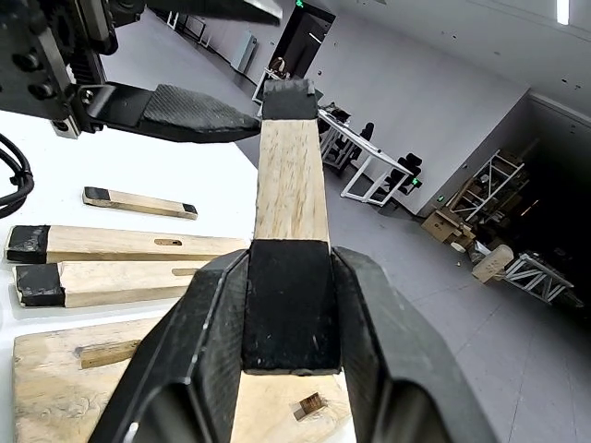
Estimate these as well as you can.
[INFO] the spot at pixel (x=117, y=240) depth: 27.6 cm.
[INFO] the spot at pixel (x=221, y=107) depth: 13.2 cm.
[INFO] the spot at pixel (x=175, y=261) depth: 29.5 cm.
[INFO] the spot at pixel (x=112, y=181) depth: 37.8 cm.
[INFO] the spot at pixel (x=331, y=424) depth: 23.7 cm.
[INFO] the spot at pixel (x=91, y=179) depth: 36.1 cm.
